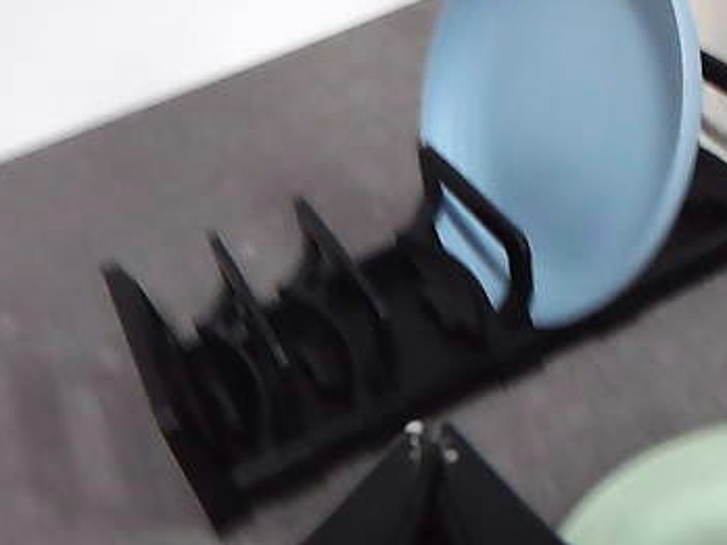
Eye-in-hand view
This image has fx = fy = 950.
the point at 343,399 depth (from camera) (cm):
45
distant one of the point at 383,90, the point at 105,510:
point at 383,90
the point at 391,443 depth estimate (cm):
45
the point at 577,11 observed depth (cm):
44
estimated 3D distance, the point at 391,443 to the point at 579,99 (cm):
19
